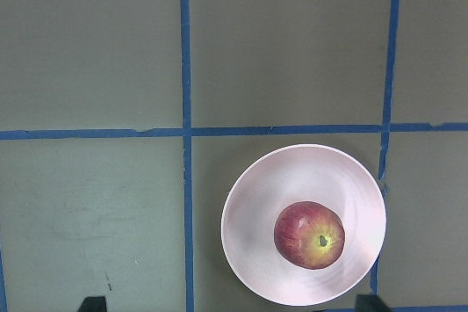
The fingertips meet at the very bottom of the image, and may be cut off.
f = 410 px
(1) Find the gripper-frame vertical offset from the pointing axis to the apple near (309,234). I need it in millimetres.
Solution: Down: 48 mm
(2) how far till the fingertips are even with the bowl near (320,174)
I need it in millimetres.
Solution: 345 mm
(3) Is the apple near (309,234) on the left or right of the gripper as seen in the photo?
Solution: Right
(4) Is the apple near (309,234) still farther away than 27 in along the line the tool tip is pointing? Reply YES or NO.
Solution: NO
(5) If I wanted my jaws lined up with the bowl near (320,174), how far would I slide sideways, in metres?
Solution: Right: 0.125 m
